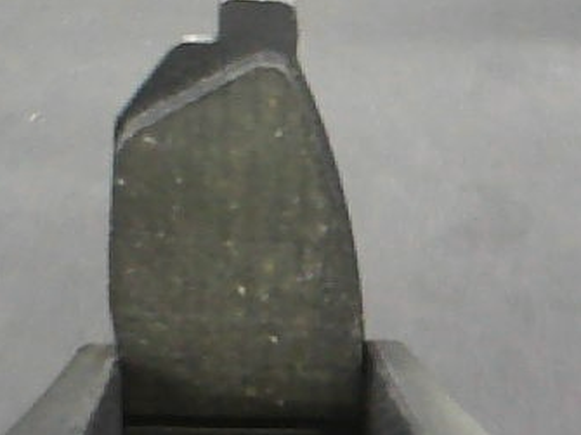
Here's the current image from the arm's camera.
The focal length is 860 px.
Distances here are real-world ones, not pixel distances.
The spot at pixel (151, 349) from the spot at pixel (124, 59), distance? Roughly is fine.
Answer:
Straight line: 57 cm.
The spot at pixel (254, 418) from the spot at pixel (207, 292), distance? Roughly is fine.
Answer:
Straight line: 2 cm.
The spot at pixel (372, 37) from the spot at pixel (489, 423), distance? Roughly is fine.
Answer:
Straight line: 36 cm.
